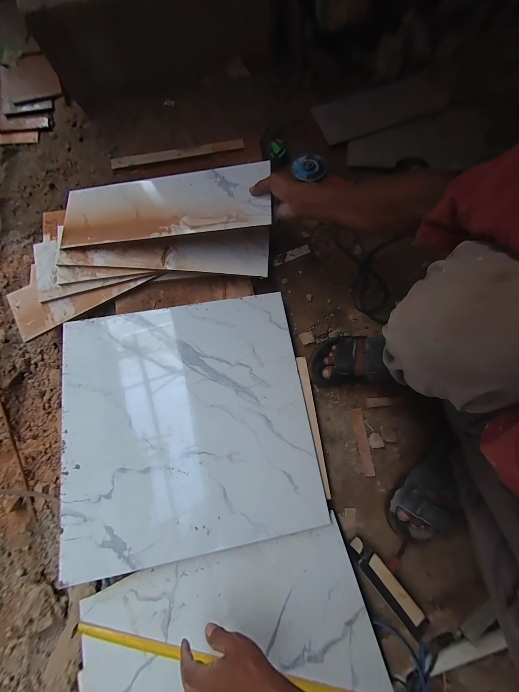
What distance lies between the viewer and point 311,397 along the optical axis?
52.4 centimetres

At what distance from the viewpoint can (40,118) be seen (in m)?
0.81

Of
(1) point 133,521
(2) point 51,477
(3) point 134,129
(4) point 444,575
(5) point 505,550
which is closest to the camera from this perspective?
(5) point 505,550

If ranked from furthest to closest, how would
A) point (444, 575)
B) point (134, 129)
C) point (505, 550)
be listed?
point (134, 129) > point (444, 575) > point (505, 550)

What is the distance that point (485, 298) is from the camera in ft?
0.50

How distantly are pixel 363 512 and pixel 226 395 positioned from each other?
0.39 metres

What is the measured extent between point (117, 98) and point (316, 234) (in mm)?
719

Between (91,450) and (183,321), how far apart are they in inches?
12.56

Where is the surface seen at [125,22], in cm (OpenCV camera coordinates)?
(-33.6, -81.3, 58.0)

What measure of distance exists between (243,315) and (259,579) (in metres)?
0.52

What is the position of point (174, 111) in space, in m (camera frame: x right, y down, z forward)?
(-0.272, -0.753, 0.743)

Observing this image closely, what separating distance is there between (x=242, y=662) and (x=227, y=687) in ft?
0.11

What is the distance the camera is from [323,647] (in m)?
0.40

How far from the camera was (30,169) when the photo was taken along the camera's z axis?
78.4cm

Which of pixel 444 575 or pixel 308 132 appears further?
pixel 308 132

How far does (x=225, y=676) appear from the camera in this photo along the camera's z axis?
11.82 inches

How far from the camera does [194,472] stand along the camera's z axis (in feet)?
1.49

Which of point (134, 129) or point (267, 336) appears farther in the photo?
point (134, 129)

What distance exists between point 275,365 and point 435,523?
43.7 centimetres

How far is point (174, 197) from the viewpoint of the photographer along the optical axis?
0.52 meters

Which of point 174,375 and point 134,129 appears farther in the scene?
point 134,129

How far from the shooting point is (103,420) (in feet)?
1.56

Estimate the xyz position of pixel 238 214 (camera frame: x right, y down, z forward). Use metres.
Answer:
(-0.045, -0.276, 0.487)
